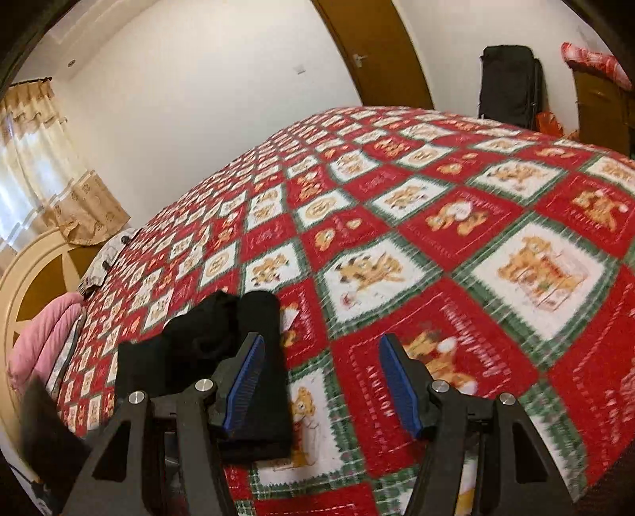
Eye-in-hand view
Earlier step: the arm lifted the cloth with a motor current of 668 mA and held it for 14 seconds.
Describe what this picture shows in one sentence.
Two black gripper jaws with blue pads reach over a bed covered in a red, white and green teddy bear patterned cover, with a dark cloth lying on it and a curtained window, a door and a black bag around the room.
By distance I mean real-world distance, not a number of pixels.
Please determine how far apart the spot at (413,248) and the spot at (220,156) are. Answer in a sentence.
The vector from the spot at (413,248) to the spot at (220,156) has a length of 2269 mm.
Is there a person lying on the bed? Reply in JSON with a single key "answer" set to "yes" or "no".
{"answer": "no"}
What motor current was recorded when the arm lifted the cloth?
The motor current was 668 mA.
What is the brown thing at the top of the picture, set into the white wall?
A door
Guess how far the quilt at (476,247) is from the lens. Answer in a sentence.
As far as I can tell, the quilt at (476,247) is 153 mm from the camera.
